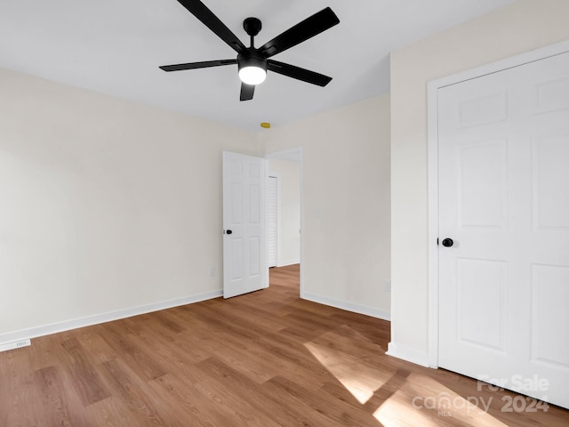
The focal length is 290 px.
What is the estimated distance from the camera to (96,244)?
3240 millimetres

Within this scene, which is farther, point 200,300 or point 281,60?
point 200,300

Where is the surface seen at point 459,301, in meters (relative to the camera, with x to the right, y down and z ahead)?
(1.29, 0.64, 2.13)

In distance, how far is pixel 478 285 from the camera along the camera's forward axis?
6.75 feet

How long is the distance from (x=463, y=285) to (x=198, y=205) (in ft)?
10.7

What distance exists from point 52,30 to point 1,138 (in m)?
1.27

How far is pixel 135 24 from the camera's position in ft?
6.82

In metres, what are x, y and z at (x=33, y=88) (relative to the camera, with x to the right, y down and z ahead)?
(-2.48, -1.23, 2.86)

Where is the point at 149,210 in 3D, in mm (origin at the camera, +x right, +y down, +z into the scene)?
(-1693, -39, 3646)

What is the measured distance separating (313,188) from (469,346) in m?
2.58

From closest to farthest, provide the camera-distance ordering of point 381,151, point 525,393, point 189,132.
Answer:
1. point 525,393
2. point 381,151
3. point 189,132

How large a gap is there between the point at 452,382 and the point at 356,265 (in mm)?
1686

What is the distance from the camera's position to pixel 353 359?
2389mm

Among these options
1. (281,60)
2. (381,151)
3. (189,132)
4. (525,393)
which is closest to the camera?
(525,393)

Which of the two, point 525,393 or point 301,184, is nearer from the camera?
point 525,393

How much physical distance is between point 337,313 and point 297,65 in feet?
9.13

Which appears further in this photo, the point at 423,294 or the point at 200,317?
the point at 200,317

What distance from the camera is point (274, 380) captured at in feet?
6.90

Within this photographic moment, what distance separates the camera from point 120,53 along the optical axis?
246cm

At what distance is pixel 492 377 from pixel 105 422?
2499mm

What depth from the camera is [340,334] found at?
289cm

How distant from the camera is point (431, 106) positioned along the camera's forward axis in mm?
2242

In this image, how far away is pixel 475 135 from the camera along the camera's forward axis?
2.06 m
